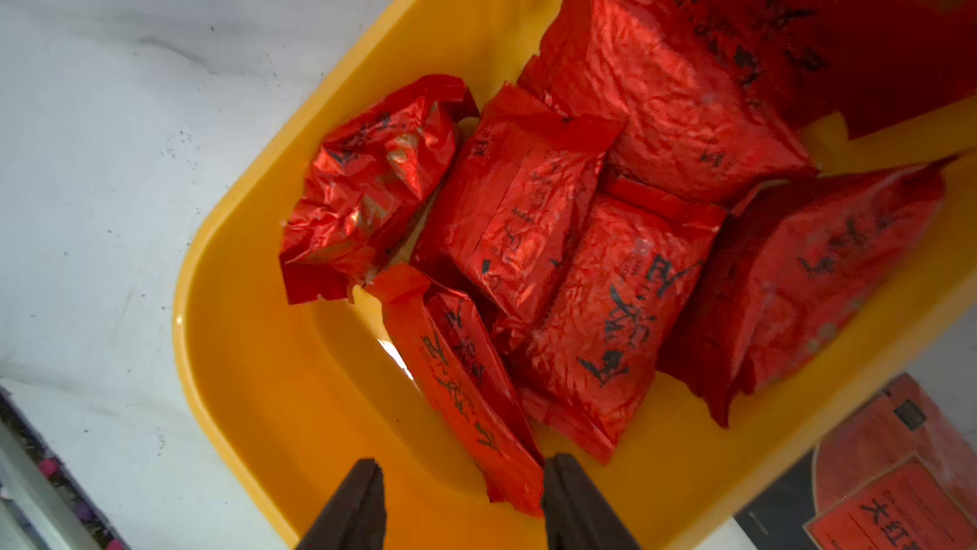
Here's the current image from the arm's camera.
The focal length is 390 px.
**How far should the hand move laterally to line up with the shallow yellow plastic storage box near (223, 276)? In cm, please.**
left 8.2 cm

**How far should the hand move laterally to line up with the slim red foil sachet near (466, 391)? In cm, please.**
right 0.1 cm

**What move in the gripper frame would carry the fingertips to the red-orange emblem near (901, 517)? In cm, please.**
right 17.3 cm, down 6.8 cm and forward 3.4 cm

